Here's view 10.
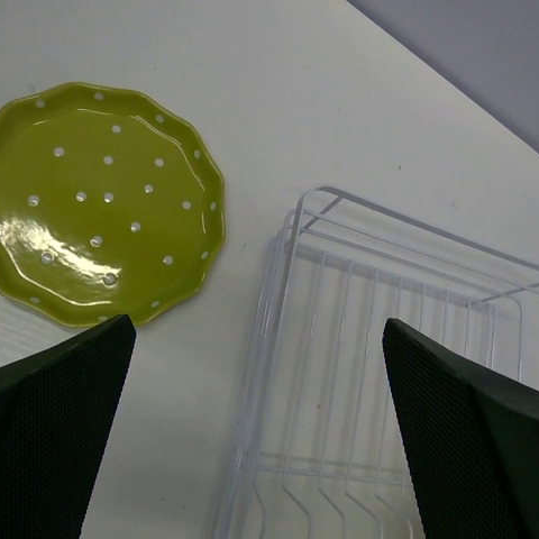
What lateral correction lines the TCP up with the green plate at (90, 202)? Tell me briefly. 142 mm to the left, roughly.
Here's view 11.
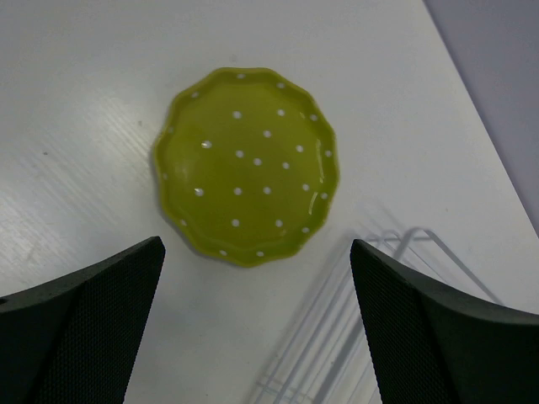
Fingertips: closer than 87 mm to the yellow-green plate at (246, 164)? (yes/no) No
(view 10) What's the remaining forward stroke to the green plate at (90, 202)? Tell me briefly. Around 180 mm forward.
